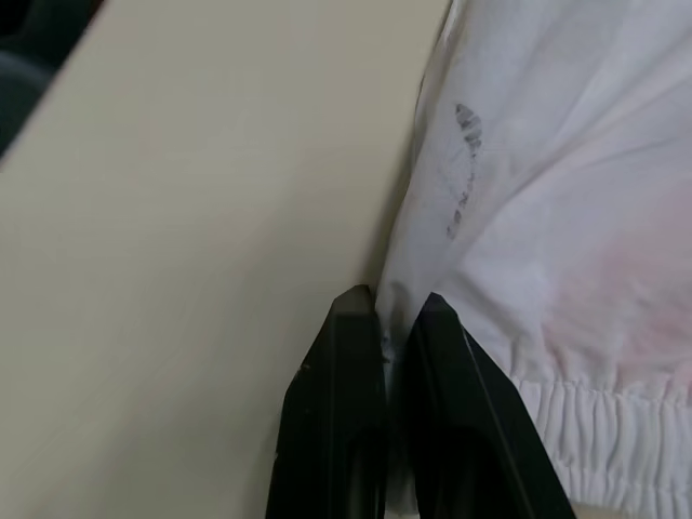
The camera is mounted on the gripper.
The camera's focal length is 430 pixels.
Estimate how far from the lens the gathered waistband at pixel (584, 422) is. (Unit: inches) Around 3.3 inches.
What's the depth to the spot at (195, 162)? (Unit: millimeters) Around 92 millimeters.
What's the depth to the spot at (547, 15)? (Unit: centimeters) Around 9.5 centimeters.
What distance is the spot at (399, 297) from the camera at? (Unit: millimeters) Around 75 millimeters.
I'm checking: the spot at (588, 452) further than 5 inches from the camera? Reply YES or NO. NO.
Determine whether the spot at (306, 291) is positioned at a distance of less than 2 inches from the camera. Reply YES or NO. NO.
